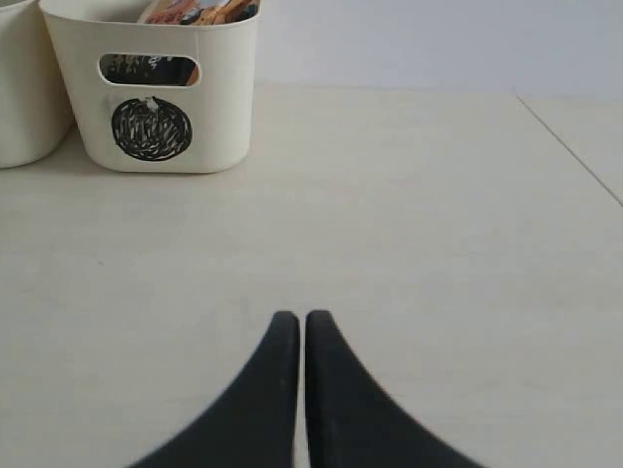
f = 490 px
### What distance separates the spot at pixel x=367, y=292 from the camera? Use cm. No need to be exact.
37 cm.

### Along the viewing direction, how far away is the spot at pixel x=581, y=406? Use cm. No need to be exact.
31 cm.

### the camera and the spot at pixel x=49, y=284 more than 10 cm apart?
Yep.

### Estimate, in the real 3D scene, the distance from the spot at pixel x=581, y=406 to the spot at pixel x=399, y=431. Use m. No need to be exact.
0.30 m.

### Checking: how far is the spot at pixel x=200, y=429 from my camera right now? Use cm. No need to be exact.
7 cm.

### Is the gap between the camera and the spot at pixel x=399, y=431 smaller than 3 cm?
Nope.

